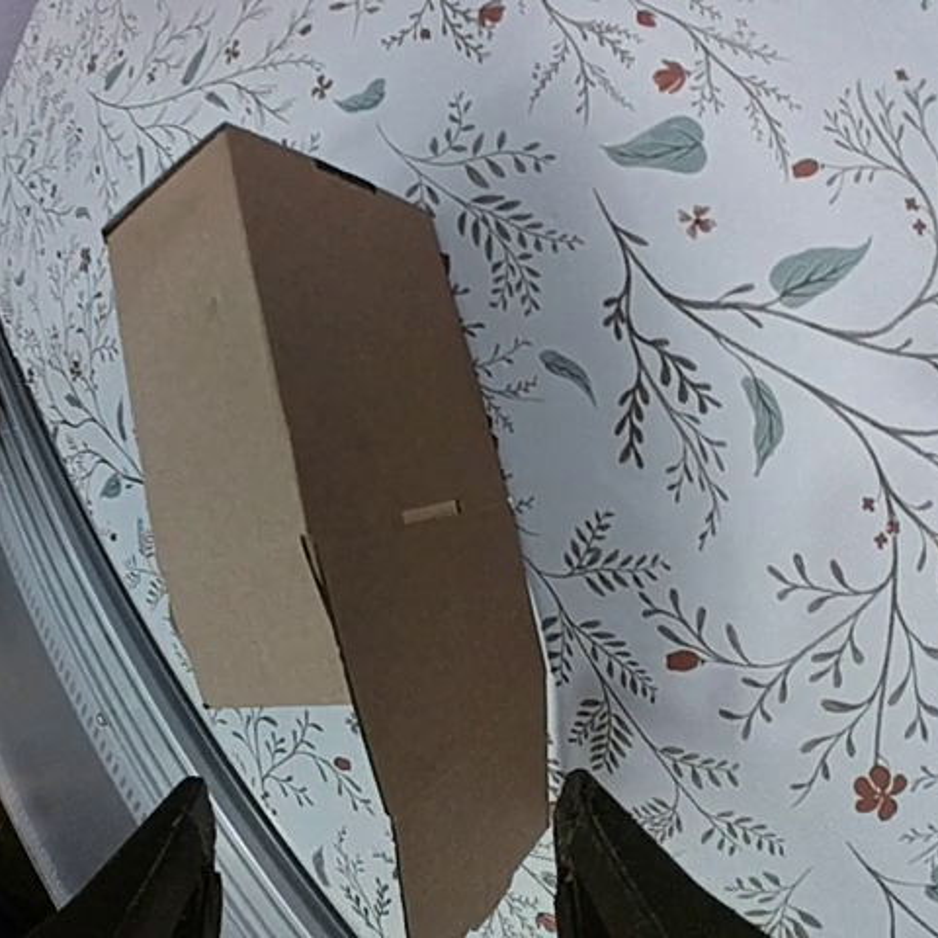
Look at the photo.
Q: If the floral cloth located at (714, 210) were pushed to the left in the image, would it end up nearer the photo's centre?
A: yes
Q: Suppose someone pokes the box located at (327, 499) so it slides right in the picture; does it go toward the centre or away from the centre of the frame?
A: toward the centre
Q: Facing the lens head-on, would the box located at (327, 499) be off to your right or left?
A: right
